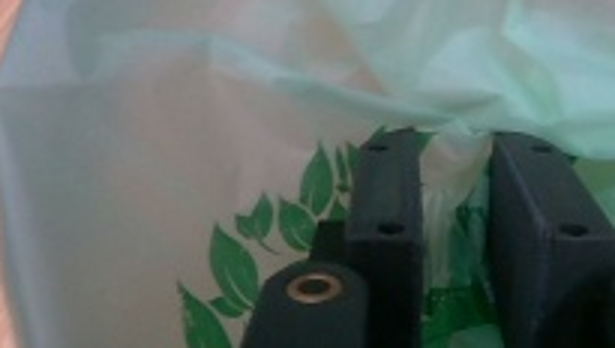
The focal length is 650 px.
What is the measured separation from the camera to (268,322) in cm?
6.9

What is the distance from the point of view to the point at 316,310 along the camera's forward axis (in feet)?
0.23

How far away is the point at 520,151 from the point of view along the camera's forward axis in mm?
99

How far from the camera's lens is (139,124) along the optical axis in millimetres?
154

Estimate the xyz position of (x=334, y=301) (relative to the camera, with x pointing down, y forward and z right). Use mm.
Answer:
(14, 72, 3)

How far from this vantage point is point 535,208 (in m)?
0.08

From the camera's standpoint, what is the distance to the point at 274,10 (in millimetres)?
165

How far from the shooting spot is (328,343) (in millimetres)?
65

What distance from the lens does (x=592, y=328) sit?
0.07 metres

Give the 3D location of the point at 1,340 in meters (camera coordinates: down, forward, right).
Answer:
(0.063, 0.263, -0.114)

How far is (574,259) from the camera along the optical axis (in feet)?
0.25
